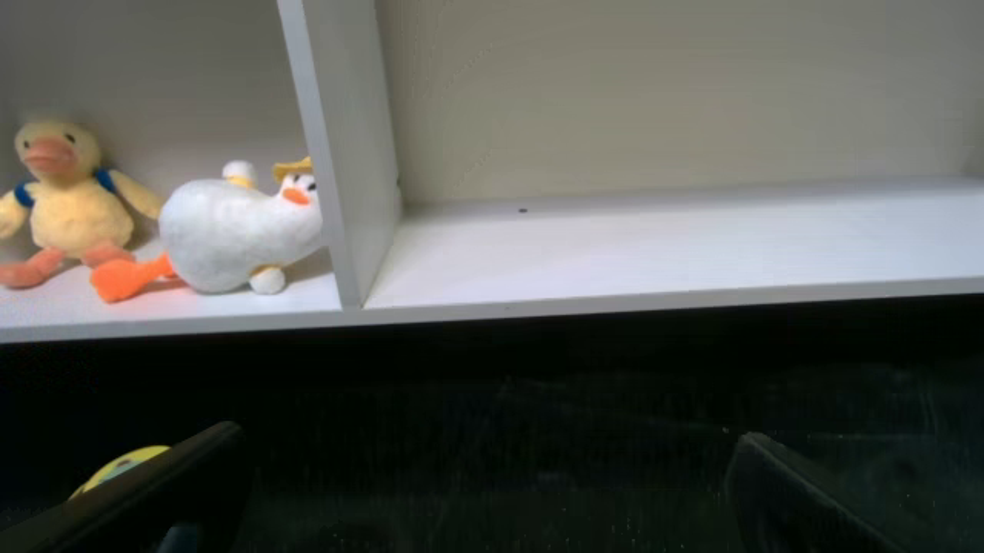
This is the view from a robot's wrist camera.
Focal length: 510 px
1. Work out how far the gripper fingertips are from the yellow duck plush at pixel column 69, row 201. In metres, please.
0.449 meters
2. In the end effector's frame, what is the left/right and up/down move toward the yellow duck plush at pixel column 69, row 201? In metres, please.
Left: 0.334 meters / down: 0.057 meters
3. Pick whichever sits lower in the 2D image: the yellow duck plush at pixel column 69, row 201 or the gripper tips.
The gripper tips
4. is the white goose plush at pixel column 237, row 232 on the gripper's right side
Nope
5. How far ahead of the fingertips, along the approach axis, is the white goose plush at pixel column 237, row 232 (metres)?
0.218 meters
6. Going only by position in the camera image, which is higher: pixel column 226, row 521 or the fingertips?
The fingertips
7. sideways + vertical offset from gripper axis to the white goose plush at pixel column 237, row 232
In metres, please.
Left: 0.164 meters / down: 0.049 meters
